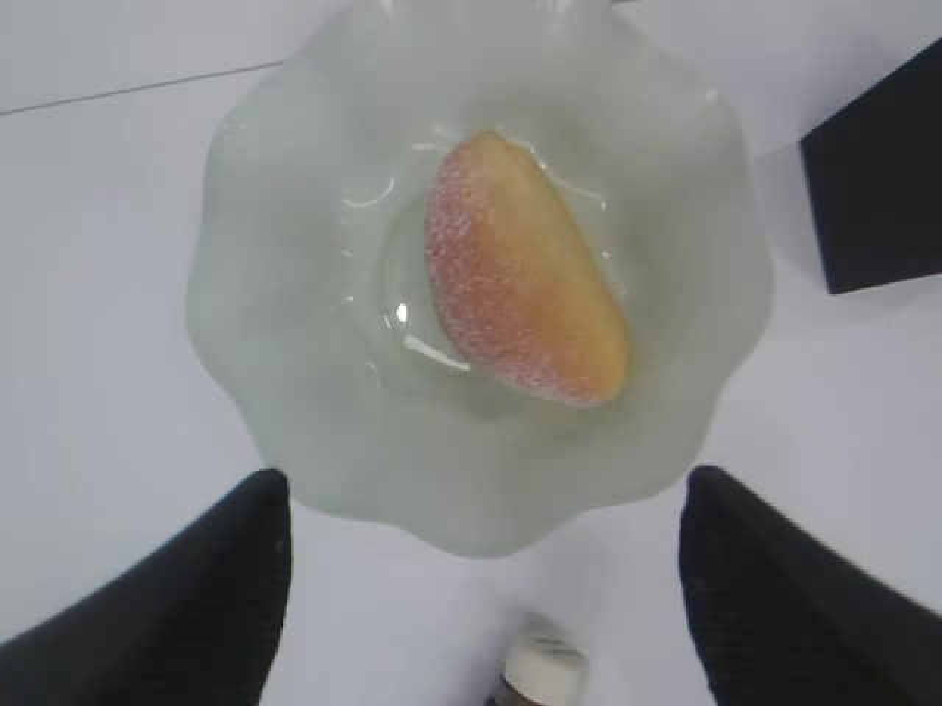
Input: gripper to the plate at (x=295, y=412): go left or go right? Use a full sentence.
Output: Aligning the TCP with the plate at (x=295, y=412) requires a shift to the left.
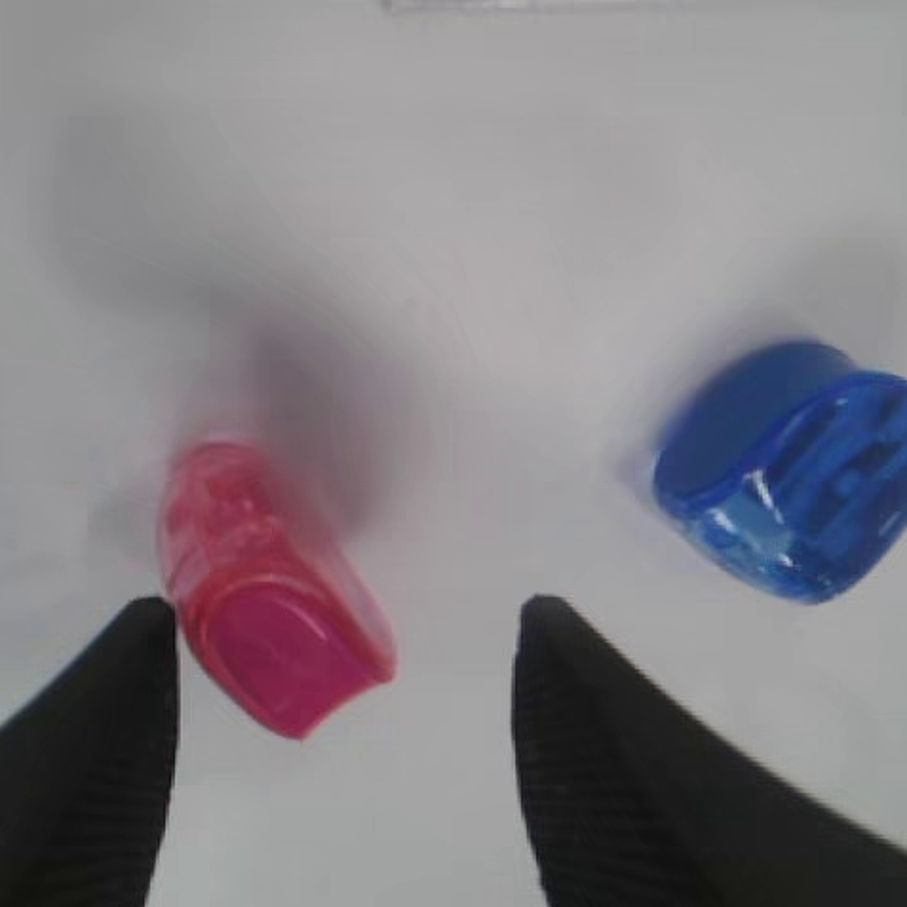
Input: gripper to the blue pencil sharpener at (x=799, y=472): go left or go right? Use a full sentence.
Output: Aligning the TCP with the blue pencil sharpener at (x=799, y=472) requires a shift to the right.
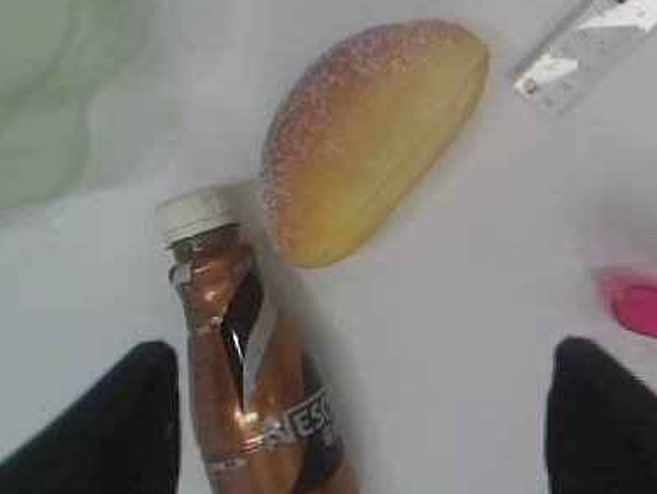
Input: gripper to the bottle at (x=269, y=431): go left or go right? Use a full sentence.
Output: Aligning the TCP with the bottle at (x=269, y=431) requires a shift to the left.
